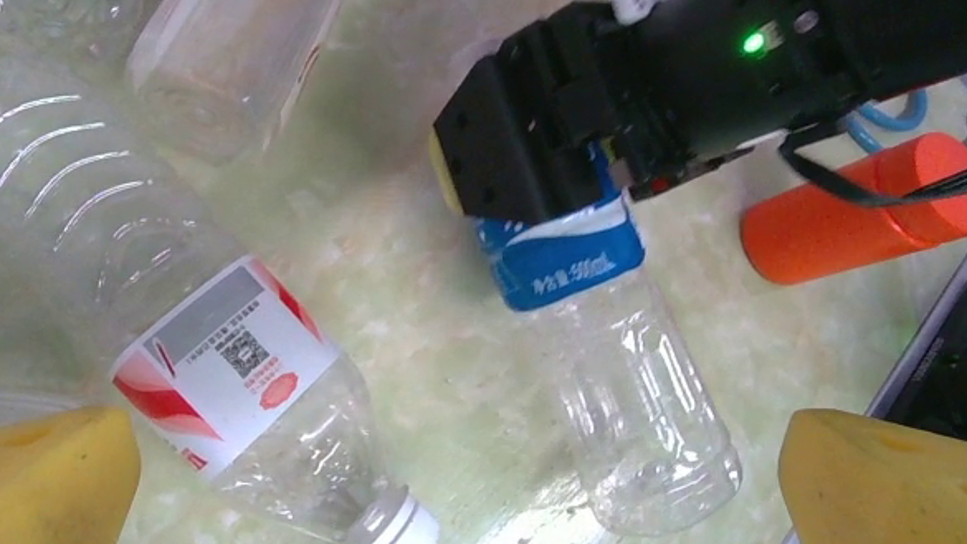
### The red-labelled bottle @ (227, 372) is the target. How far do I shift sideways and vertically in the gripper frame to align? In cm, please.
7.3 cm left and 7.6 cm down.

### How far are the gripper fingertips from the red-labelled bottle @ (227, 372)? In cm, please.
About 13.4 cm.

